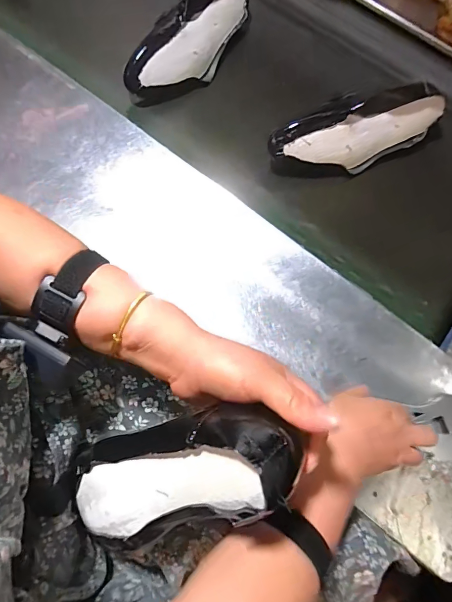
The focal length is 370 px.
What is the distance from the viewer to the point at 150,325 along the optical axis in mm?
277

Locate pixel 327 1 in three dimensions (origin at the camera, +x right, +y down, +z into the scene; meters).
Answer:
(0.190, -0.563, 0.694)

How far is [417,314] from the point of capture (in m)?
0.524

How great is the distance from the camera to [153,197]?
1.708 feet

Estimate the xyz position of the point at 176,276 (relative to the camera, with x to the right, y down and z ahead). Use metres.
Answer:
(-0.067, -0.034, 0.499)

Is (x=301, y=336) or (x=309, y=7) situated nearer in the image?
(x=301, y=336)

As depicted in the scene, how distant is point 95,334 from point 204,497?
14.2cm

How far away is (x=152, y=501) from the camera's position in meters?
0.287

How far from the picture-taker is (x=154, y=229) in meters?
0.512

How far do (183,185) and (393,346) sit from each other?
354mm

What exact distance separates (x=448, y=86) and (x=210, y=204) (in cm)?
51.0

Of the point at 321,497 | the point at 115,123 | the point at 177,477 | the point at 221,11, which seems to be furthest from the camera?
the point at 221,11

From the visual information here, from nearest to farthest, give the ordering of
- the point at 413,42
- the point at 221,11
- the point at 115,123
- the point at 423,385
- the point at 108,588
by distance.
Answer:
1. the point at 108,588
2. the point at 423,385
3. the point at 115,123
4. the point at 221,11
5. the point at 413,42

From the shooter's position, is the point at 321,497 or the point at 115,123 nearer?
the point at 321,497

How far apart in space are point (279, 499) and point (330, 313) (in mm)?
305

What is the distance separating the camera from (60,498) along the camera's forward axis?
0.333 metres

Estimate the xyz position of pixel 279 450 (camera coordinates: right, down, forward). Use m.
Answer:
(0.033, 0.091, 0.228)

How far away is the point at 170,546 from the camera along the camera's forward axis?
38.4 cm

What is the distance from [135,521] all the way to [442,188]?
2.586 ft

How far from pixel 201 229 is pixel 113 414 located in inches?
10.37

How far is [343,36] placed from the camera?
2.244 ft

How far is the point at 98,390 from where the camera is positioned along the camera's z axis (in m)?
0.396

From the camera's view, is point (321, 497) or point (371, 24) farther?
point (371, 24)
